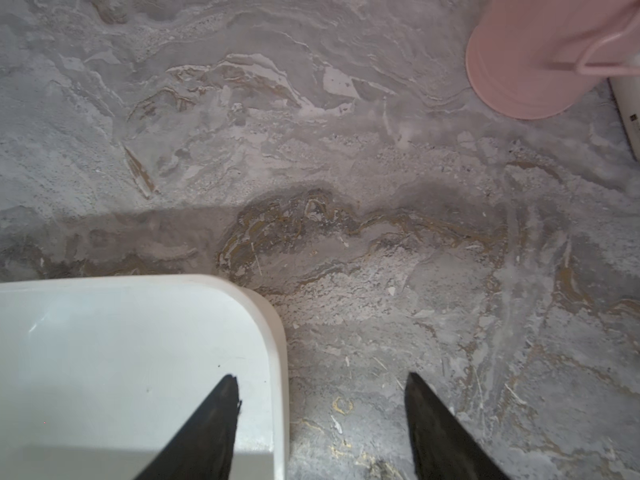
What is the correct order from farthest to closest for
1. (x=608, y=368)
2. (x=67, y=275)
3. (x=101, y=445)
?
(x=67, y=275), (x=101, y=445), (x=608, y=368)

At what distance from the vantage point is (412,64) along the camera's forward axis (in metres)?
0.22

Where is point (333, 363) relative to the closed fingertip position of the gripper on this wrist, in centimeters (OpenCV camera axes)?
(0.8, 3.7, 10.6)

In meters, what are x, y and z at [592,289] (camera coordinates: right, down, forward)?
(0.192, 0.033, 0.186)

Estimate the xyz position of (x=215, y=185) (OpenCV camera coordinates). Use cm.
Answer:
(-8.9, -4.4, 23.1)

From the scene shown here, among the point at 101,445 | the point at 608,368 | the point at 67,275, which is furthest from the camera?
the point at 67,275

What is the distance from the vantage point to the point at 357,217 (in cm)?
21.2

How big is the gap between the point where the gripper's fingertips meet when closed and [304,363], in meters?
0.12

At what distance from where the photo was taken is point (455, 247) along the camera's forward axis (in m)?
0.20

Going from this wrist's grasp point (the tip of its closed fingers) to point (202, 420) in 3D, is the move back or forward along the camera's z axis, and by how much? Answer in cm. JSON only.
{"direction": "back", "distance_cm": 2.2}

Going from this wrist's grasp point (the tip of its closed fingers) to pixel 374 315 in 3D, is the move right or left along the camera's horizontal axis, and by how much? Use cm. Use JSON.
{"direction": "right", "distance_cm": 3.8}

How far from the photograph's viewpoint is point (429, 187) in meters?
0.21

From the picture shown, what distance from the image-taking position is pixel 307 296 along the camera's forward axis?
0.688 feet

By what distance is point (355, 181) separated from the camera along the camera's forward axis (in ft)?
0.71

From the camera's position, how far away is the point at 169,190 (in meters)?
0.23

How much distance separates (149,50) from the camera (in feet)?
0.83

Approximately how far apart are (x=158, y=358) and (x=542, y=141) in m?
0.34

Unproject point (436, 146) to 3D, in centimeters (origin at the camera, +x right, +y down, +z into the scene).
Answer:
(9.2, -6.9, 21.0)

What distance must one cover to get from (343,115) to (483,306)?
0.17m

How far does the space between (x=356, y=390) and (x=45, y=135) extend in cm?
35.3

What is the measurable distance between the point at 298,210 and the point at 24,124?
28.3 cm

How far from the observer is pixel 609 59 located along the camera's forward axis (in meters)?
0.14

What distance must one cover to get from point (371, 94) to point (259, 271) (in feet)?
0.54

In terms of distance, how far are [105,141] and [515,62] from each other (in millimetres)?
332

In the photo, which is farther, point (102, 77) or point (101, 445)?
point (102, 77)

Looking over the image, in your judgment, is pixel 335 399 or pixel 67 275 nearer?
pixel 335 399
